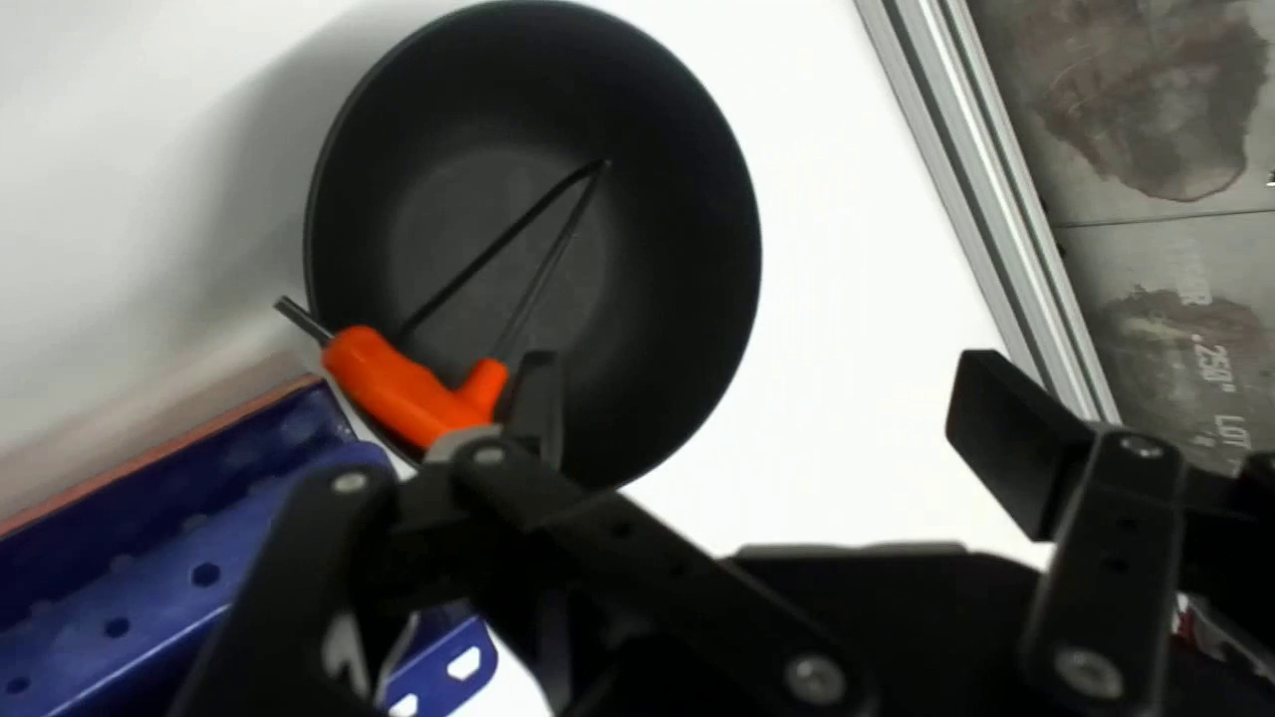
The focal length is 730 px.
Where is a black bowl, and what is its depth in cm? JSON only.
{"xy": [529, 91], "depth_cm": 29.7}
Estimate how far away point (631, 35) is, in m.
0.266
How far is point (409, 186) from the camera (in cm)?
29.5
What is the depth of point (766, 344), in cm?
39.9
